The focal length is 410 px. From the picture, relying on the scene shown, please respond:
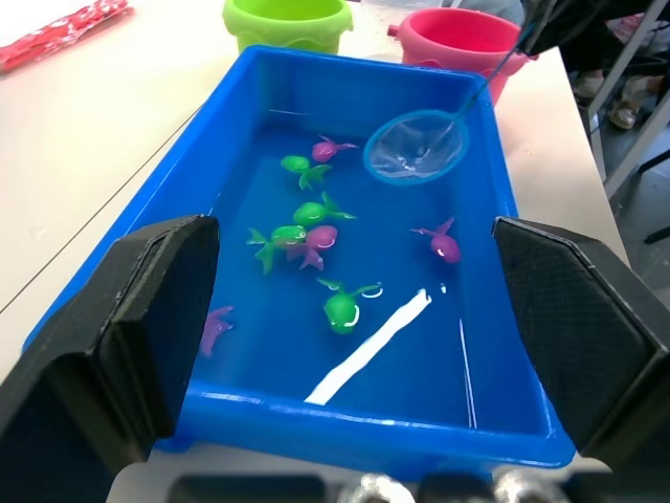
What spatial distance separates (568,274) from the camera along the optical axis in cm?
7.0

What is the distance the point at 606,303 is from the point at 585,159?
41.8 centimetres

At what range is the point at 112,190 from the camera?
0.33 metres

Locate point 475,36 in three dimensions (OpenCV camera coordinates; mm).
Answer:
(149, -219, 424)

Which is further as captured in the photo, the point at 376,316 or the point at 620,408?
the point at 376,316

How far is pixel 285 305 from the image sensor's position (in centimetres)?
24.9

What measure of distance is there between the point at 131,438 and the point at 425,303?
0.21 meters

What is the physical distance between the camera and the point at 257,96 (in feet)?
1.12

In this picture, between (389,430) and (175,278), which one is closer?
(175,278)

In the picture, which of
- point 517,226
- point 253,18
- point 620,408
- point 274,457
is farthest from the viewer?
point 253,18

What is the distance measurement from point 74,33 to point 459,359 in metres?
0.58

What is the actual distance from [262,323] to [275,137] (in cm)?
19.4

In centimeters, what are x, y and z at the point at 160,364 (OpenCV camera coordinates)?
(-2.7, 1.8, 6.3)

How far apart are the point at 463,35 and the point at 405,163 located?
0.20 meters

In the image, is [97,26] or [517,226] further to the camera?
[97,26]

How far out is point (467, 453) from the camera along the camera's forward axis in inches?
5.45

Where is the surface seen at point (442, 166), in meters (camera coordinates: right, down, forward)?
(0.082, -0.061, 0.307)

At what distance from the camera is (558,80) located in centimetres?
52.4

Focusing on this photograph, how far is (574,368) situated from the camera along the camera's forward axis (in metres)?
0.07

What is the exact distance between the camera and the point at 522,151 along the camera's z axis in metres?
0.41

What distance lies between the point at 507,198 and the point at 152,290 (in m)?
0.21

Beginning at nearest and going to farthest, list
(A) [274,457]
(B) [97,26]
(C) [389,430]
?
(C) [389,430] → (A) [274,457] → (B) [97,26]

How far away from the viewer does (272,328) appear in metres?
0.24
